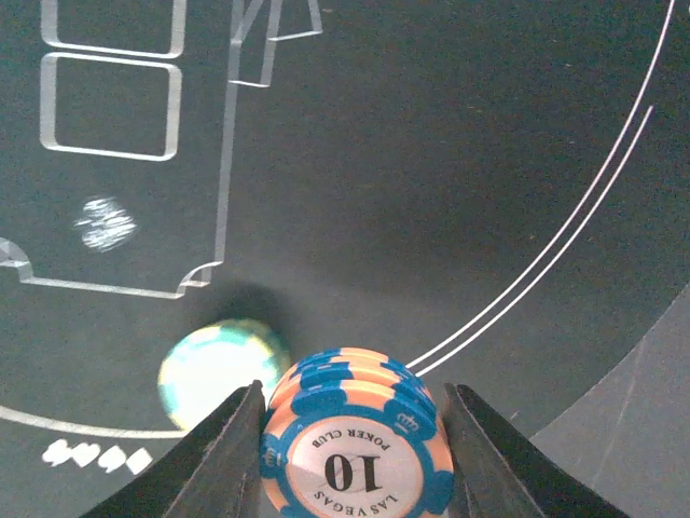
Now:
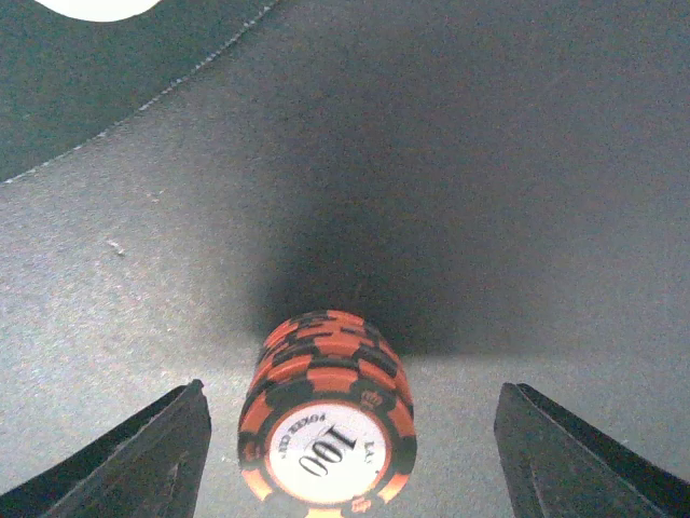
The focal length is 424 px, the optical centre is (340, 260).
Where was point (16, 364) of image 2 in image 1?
out of view
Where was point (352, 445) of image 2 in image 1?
moved
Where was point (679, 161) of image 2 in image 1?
out of view
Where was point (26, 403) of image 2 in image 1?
out of view
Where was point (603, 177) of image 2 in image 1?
out of view
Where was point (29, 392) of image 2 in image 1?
out of view
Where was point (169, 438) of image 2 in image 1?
on the gripper
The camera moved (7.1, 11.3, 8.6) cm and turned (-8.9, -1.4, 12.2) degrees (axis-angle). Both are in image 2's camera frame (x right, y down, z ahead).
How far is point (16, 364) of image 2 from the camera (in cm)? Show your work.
Match in image 1: out of view, so can't triangulate
Estimated depth ~ 11.8 cm
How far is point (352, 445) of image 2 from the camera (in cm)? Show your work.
Match in image 1: it moved, so can't triangulate
Estimated depth ~ 8.4 cm
